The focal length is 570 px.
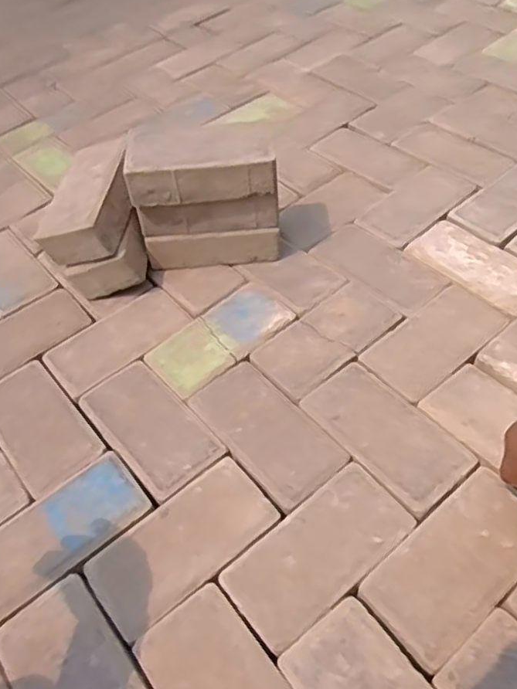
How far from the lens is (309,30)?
1.446 metres

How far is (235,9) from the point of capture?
158.9 centimetres

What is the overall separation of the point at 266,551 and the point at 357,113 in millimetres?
922

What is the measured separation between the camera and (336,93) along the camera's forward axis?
1.249 meters

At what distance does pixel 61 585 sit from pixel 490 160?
96.9cm

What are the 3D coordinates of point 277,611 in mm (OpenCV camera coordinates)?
(19, 277, 584)

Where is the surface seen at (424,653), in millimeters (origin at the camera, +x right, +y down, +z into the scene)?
(162, 301, 547)

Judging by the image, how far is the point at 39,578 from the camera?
62.7 centimetres

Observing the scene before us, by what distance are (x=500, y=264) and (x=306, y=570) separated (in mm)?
555

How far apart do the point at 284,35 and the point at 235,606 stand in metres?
1.366

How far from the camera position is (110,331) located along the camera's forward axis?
0.857m

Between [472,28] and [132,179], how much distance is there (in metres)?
1.050

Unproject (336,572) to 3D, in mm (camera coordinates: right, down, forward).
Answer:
(83, 244, 601)

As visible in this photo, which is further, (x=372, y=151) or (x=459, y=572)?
(x=372, y=151)

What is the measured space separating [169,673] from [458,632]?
0.946 feet

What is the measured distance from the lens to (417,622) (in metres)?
0.565

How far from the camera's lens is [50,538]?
2.137 ft

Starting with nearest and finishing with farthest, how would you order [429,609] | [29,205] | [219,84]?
[429,609], [29,205], [219,84]

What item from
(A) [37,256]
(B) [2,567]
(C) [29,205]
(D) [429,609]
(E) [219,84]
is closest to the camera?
(D) [429,609]

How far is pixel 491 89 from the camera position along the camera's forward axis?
119.5 centimetres

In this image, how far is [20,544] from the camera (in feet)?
2.155

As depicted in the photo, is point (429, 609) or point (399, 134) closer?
point (429, 609)

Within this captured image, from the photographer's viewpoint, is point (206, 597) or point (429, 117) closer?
point (206, 597)
